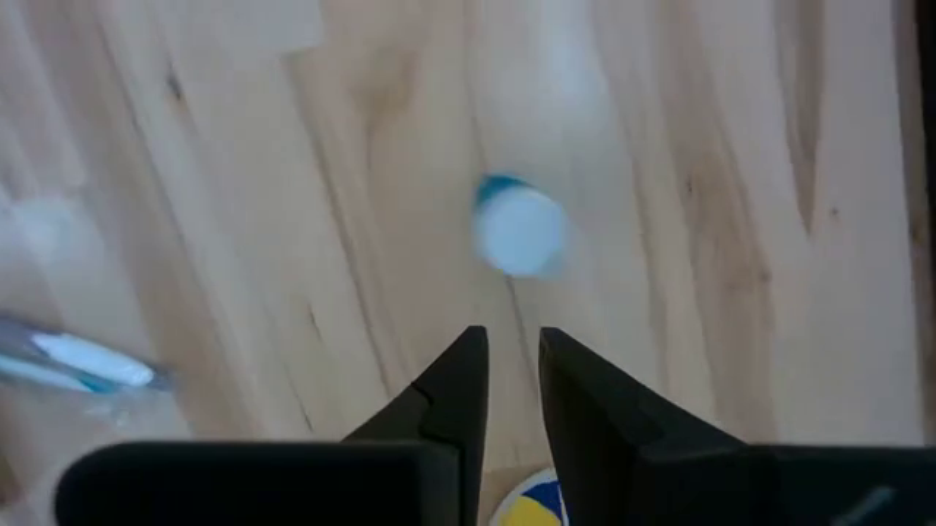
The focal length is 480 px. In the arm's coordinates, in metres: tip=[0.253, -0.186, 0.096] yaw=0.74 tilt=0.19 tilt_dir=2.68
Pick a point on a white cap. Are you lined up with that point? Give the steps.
White cap: at (521, 231)
Where the gripper would land: (508, 263)
Offset right in the image ≈ 0.002 m
Offset up in the image ≈ 0.024 m
Image right, in the arm's axes = (cos(yaw), sin(yaw)) = (cos(0.74), sin(0.74)) = (0.738, 0.674)
Image up, in the arm's axes = (-sin(yaw), cos(yaw)) = (-0.674, 0.738)
Move = offset right × image right + offset up × image up = 0.002 × (0.738, 0.674) + 0.024 × (-0.674, 0.738) = (-0.015, 0.019) m
Target = tip + move = (0.253, -0.186) + (-0.015, 0.019) = (0.238, -0.167) m
Length of the move = √((-0.015)² + 0.019²) = 0.024 m
Lined up (within 0.02 m)? 0.024 ≥ 0.02, so no
